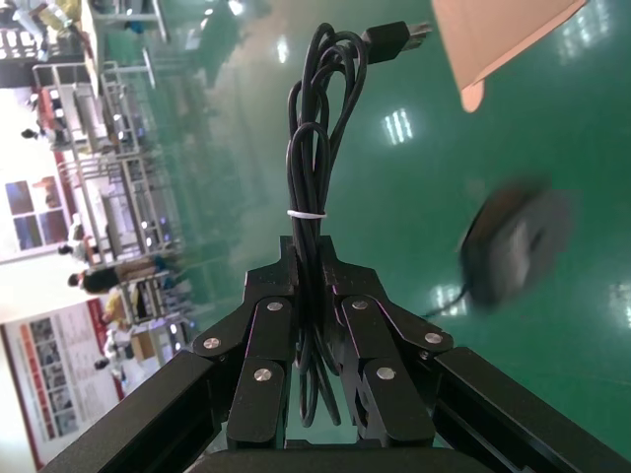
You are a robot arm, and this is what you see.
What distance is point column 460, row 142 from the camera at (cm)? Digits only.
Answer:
60.7
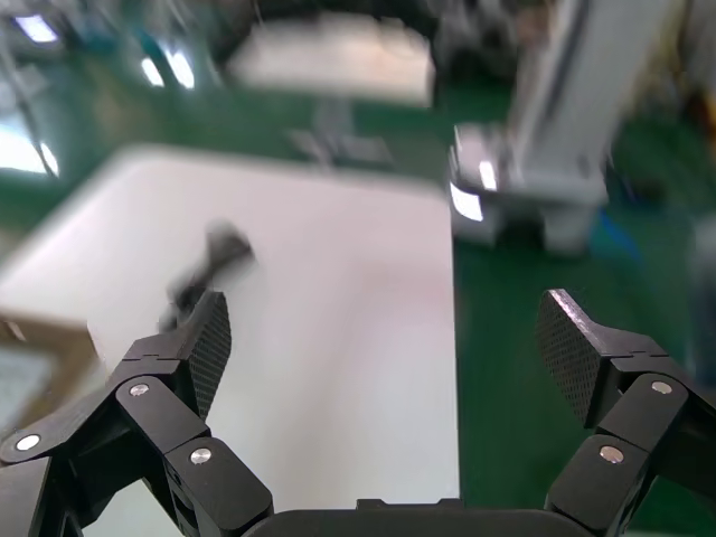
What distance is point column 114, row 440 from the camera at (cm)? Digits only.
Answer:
9.8
